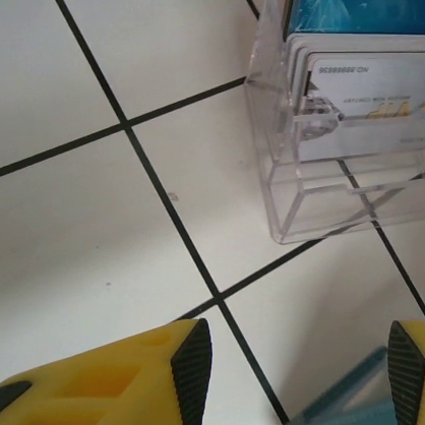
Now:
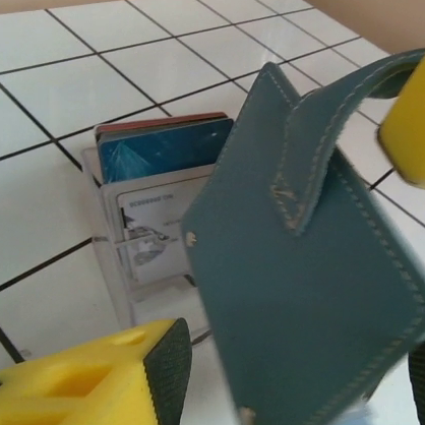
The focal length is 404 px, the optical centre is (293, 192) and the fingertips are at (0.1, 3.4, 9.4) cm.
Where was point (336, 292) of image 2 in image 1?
out of view
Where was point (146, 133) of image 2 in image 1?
out of view
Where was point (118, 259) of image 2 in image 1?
[277, 122]
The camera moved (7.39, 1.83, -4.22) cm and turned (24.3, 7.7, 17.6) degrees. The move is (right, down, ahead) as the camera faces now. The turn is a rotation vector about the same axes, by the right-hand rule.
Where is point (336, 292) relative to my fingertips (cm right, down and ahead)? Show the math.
Same point in image 1: out of view, so can't triangulate
Estimated depth ≈ 9.2 cm
Right of the camera = (x - centre x) × depth / focal length = (336 - 293) × 9.2 / 404 = 1.0 cm
Down from the camera = (y - centre y) × depth / focal length = (292 - 192) × 9.2 / 404 = 2.3 cm
Offset = (right, down, depth) - fingertips = (1.0, 2.3, 9.2) - (0.1, 3.4, 9.4) = (0.9, -1.1, -0.2) cm
Would closing now pinch that exact spot? maybe
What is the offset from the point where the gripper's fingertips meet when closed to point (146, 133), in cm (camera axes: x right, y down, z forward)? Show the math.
Same point in image 1: out of view, so can't triangulate
Estimated depth ≈ 23.8 cm
Right of the camera = (x - centre x) × depth / focal length = (146 - 293) × 23.8 / 404 = -8.7 cm
Down from the camera = (y - centre y) × depth / focal length = (133 - 192) × 23.8 / 404 = -3.5 cm
Offset = (right, down, depth) - fingertips = (-8.7, -3.5, 23.8) - (0.1, 3.4, 9.4) = (-8.8, -6.9, 14.4) cm
Would closing now pinch that exact spot? no
